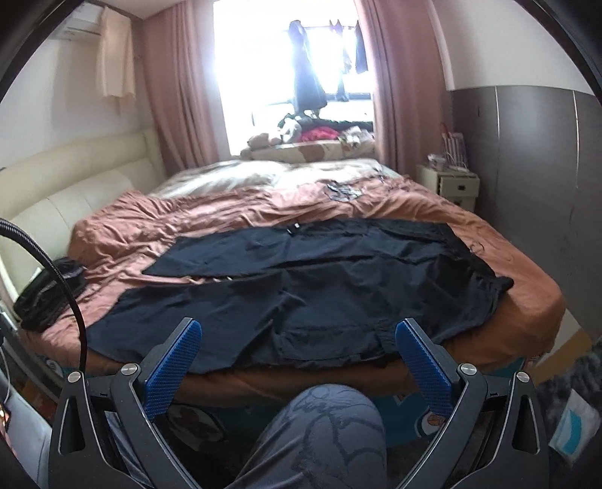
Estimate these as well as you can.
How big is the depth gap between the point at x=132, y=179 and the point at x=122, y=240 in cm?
The point at x=132, y=179 is 59 cm farther back.

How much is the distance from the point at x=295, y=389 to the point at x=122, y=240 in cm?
The distance is about 68 cm.

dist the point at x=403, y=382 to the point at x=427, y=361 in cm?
They're about 18 cm apart.

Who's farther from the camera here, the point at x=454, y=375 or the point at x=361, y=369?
The point at x=361, y=369 is further.

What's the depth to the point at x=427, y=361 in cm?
7 cm, roughly.

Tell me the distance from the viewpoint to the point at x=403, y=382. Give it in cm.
Around 21 cm.

